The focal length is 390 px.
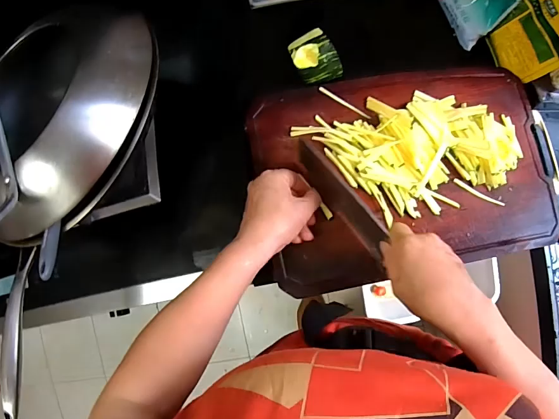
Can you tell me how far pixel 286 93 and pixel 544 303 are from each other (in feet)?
1.538

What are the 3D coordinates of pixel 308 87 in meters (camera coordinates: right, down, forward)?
(0.034, -0.163, 0.502)

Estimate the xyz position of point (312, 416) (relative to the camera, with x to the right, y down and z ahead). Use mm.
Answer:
(18, 125, 213)

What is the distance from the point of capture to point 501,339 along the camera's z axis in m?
0.280

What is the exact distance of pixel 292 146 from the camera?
19.21 inches

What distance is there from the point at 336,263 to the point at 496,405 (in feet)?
0.870

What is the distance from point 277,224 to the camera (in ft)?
1.297

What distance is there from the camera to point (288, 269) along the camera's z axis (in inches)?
18.33

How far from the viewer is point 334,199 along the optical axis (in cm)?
47.6

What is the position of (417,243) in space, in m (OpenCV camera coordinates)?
(0.124, 0.028, 0.338)

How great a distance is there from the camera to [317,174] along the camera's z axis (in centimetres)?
48.2

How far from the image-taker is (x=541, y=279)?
462 millimetres

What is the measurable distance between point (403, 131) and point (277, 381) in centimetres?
33.6

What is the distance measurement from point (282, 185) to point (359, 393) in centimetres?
24.3

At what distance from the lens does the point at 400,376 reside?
0.237 metres

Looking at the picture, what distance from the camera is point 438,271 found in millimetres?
316
